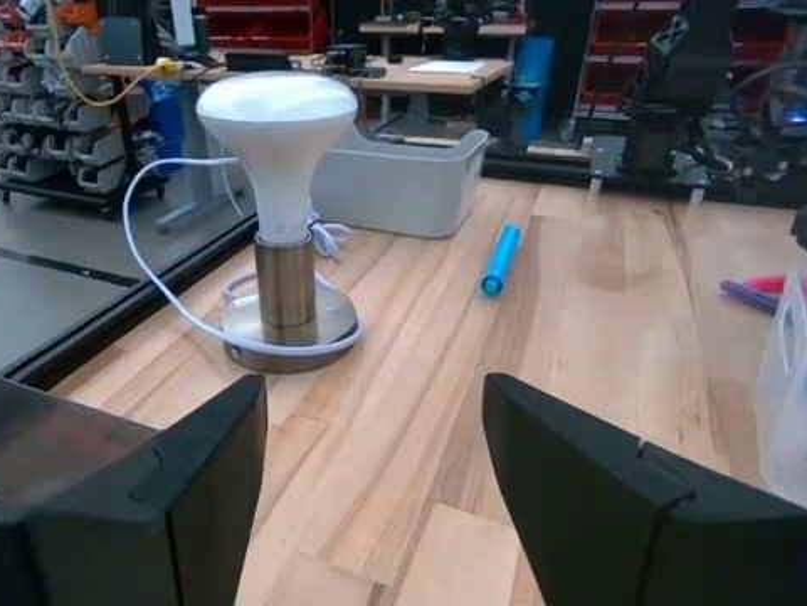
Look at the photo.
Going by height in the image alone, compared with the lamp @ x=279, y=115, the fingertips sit lower.
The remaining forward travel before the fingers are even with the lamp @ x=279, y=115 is 0.213 meters.
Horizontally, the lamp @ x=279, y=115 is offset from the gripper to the left.
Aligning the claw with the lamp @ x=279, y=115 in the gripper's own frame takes 0.038 meters left and 0.053 meters up.
